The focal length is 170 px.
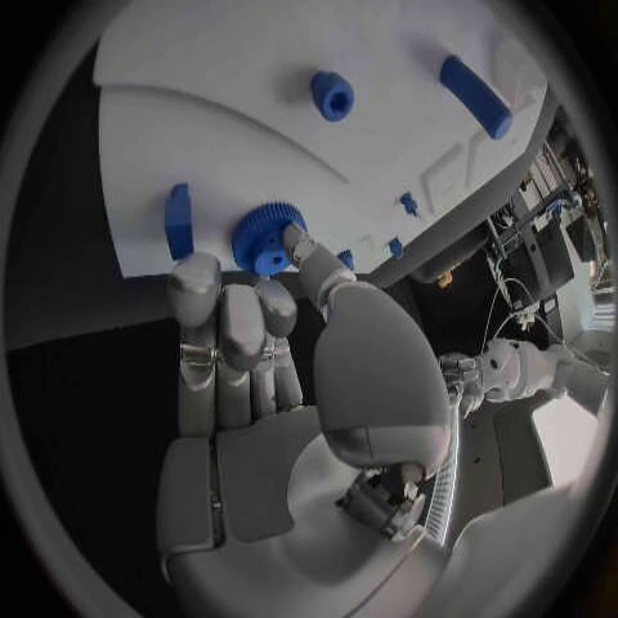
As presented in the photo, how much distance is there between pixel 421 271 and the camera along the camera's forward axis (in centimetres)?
108.0

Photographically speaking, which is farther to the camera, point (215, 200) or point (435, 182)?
point (435, 182)

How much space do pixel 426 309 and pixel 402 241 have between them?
2574 mm

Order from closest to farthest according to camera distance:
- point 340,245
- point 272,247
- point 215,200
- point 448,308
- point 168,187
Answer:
point 168,187 → point 215,200 → point 272,247 → point 340,245 → point 448,308

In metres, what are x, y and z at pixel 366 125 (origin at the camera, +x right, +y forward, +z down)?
(0.036, 0.076, -0.086)

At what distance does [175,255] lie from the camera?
0.072 metres

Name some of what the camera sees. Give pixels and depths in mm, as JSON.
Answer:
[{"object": "wheel", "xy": [267, 237], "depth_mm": 113}]

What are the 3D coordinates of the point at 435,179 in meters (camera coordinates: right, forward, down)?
(0.131, 0.125, -0.103)

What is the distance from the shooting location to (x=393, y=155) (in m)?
0.100

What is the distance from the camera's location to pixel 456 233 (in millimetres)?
391

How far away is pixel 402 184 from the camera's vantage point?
133 millimetres

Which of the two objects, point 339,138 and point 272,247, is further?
point 272,247

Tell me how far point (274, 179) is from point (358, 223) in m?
0.108

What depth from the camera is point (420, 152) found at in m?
0.100

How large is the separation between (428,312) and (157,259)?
2.877 meters

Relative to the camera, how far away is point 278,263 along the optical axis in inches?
5.46

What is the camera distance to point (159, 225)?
0.080 meters

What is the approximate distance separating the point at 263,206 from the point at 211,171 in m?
0.041
